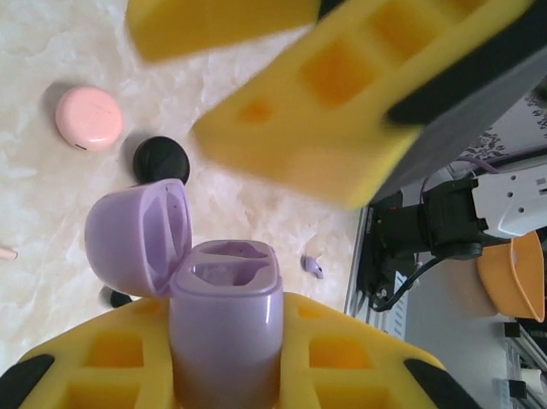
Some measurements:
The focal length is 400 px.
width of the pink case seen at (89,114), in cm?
4.7 centimeters
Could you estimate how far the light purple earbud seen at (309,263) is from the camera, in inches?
16.9 inches
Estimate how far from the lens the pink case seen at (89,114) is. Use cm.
28.6 centimeters
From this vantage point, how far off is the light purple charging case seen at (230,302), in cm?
6.1 centimeters
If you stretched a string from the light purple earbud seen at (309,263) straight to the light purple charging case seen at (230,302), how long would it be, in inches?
15.3 inches
